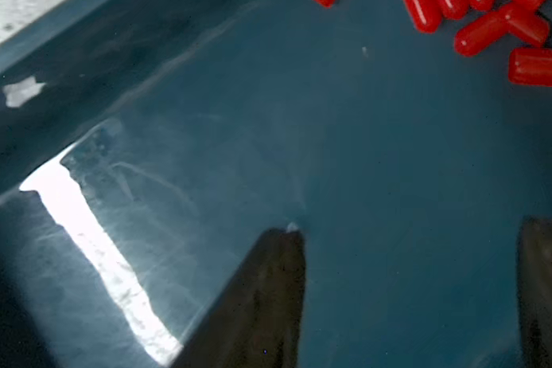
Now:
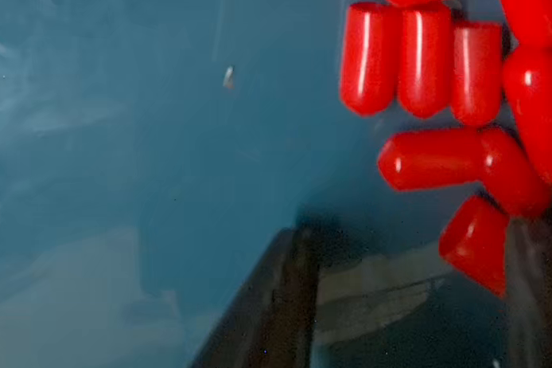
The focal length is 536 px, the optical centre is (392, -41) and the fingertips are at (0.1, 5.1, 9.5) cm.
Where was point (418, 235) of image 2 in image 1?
[496, 77]
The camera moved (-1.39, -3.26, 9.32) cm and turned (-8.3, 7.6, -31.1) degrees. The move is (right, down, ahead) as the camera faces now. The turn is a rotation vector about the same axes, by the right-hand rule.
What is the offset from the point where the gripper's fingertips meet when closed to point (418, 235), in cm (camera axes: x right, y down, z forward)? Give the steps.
Match in image 1: (496, 77)
Lens distortion: small
With the camera's turn undone = (496, 77) rotated by (8.3, -7.6, 31.1) degrees = (373, 17)
Shift in y = 17 - 235 = -218 px
Pixels from centre = 17 - (-41) = 58 px
Depth = (focal length * move down - pixels from centre * move ahead) / shift = (536 * (-3.26) - 58 * 9.32) / (-218) = (-1747.36 - 540.56) / (-218) = -2287.92 / (-218) = 10.5 cm
Right of the camera ~ 0.5 cm
Down from the camera ~ 5.0 cm
From the fingertips = (right, down, depth) - fingertips = (0.5, 5.0, 10.5) - (0.1, 5.1, 9.5) = (0.4, -0.1, 1.0) cm
Between the fingers? maybe
